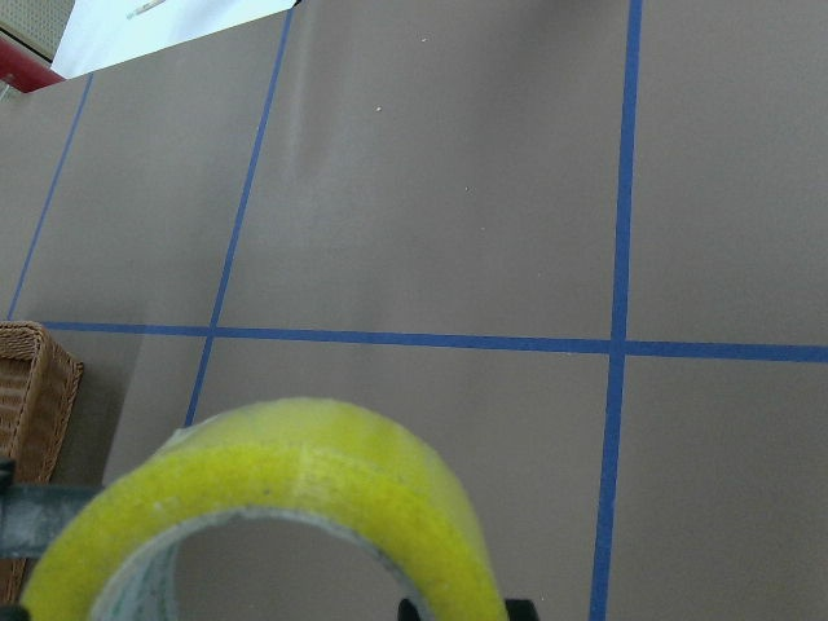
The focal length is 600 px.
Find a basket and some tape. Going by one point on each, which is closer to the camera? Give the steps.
Basket: at (39, 374), depth ≈ 61.9 cm
Tape: at (334, 466), depth ≈ 13.0 cm
Compare the depths: 13.0 < 61.9
Closer: tape
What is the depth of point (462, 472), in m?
0.43
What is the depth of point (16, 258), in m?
0.85
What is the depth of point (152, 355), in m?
0.64
